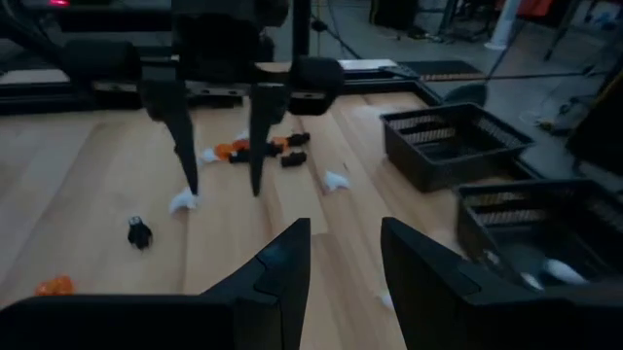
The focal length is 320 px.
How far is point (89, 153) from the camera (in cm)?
39.2
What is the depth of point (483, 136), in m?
0.428
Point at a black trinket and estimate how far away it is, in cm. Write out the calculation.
Pixel: (139, 231)
Edge pixels: (128, 232), (152, 232)
Size in the image = 152 - 128 = 24 px
Physical size ≈ 2.1 cm
Depth = focal length * physical size / size in the image = 320 * 2.1 / 24 = 28.0 cm
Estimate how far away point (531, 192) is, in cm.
30.8
